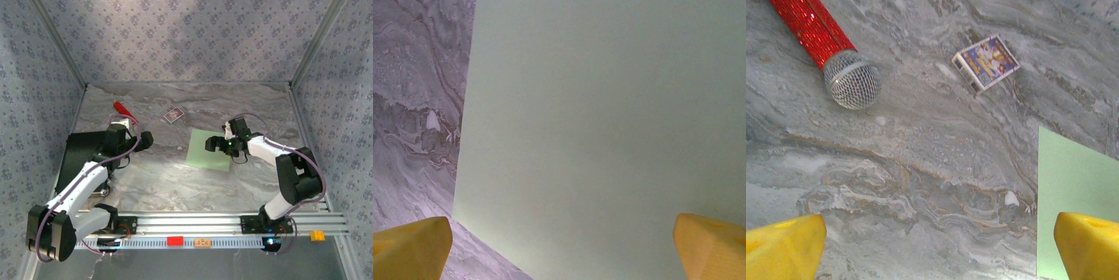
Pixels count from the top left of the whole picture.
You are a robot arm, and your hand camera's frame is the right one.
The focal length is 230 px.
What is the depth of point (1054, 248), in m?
0.281
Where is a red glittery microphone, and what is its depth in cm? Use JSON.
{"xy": [833, 52], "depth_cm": 19.9}
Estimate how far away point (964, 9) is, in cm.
34.9
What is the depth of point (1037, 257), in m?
0.268
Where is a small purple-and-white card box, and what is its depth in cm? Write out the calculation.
Pixel: (985, 62)
Edges: (974, 45), (998, 81)
Apparent span = √((998 - 974)² + (81 - 45)²) = 43 px
True span ≈ 5.9 cm
Distance = focal length · true span / apparent span = 230 · 5.9 / 43 = 31.6 cm
